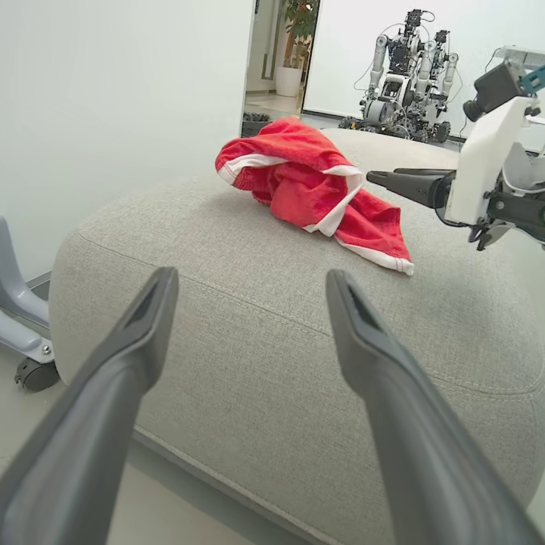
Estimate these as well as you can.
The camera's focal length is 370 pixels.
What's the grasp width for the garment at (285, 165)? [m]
0.079 m

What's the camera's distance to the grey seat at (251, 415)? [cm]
35.3 cm

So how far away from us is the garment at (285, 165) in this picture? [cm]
39.0 cm

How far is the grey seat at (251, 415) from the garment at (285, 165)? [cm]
25.7 cm

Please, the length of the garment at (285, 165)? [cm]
20.2 cm

